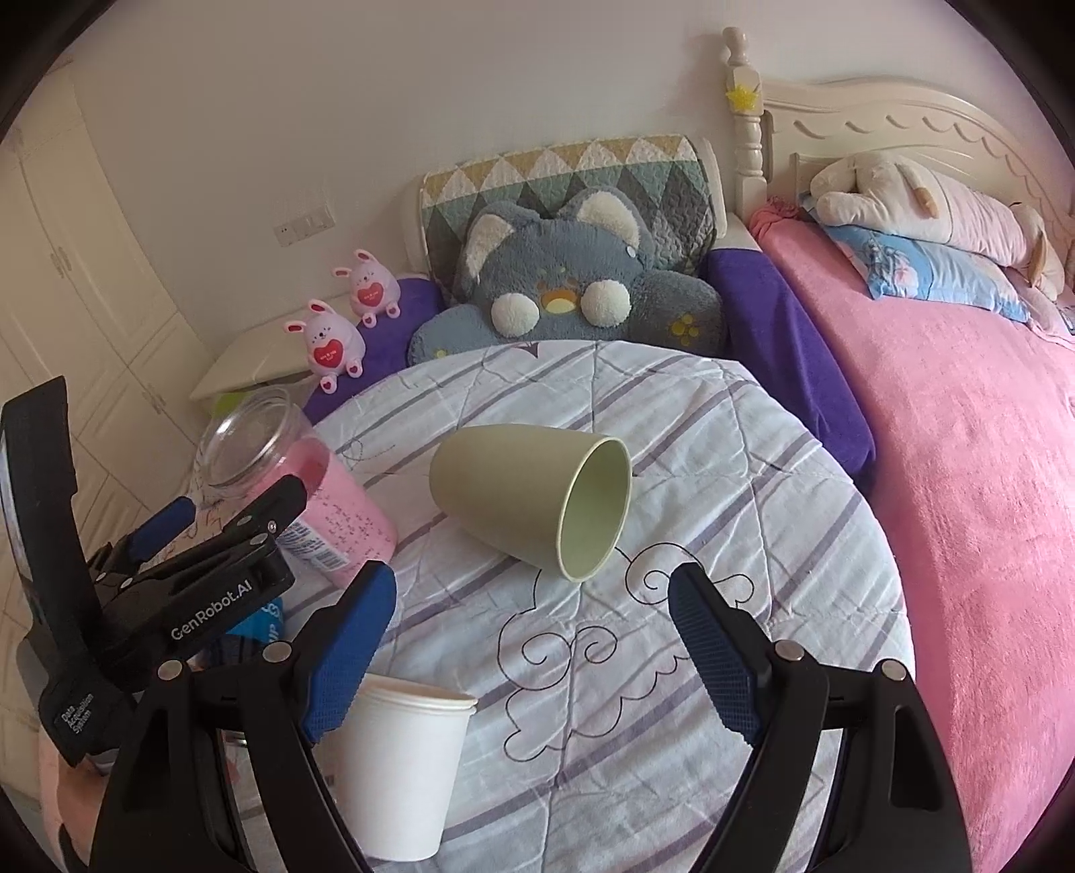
**What are the camera-frame x, y, z coordinates of the printed label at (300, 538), in centimetres? The axes are x right, y down, z forward.**
(-13.1, 4.5, 20.9)

